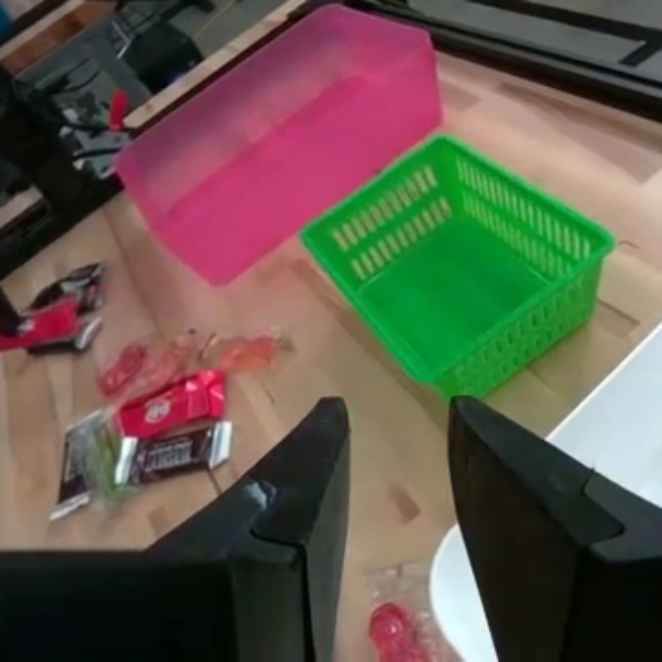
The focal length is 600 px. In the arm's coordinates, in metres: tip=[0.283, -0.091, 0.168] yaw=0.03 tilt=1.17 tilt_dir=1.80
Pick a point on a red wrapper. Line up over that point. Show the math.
Red wrapper: at (181, 405)
Spot straight below the gripper: below the image
Error right in the image: about -0.204 m
Error up in the image: about 0.168 m
Image right, in the arm's axes = (cos(yaw), sin(yaw)) = (cos(0.03), sin(0.03)) = (1.000, 0.030)
Image up, in the arm's axes = (-sin(yaw), cos(yaw)) = (-0.030, 1.000)
Move = error right * image right + error up * image up = -0.204 * (1.000, 0.030) + 0.168 * (-0.030, 1.000) = (-0.209, 0.162) m
Goal = tip + move = (0.283, -0.091) + (-0.209, 0.162) = (0.074, 0.071) m
Length of the move = sqrt((-0.209)^2 + 0.162^2) = 0.264 m
Lined up before moving (within 0.02 m)? 0.264 >= 0.02, so no
